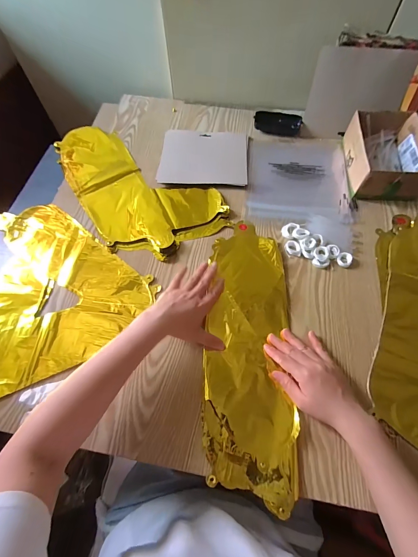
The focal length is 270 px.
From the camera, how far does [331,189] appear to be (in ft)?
1.917

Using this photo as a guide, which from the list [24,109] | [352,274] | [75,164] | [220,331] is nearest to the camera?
[220,331]

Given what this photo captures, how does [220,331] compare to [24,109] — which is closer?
[220,331]

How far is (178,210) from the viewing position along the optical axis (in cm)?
55.8

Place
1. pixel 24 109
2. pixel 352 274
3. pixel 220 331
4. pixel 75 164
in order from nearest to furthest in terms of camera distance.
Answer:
pixel 220 331 < pixel 352 274 < pixel 75 164 < pixel 24 109

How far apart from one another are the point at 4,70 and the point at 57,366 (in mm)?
1168

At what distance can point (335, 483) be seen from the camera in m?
0.348

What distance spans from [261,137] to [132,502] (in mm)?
801

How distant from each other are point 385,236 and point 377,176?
0.113 meters

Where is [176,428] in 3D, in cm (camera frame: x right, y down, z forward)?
(-4.7, 21.3, 37.9)

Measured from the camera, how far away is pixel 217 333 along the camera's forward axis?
43.6 cm

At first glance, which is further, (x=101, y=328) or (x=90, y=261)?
(x=90, y=261)

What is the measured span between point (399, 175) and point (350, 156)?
122 mm

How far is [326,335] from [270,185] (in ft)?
1.096

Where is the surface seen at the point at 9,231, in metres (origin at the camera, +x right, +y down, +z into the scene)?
(-0.417, -0.098, 0.560)

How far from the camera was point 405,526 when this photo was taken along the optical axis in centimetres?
29.1

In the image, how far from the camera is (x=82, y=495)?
69.6 cm

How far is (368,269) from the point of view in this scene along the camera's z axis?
495 mm

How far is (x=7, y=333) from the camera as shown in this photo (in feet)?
1.445

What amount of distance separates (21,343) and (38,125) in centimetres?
109.1

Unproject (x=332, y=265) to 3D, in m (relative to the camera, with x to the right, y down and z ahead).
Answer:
(0.225, -0.024, 0.500)

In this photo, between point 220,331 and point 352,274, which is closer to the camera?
point 220,331

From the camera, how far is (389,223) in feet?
1.781
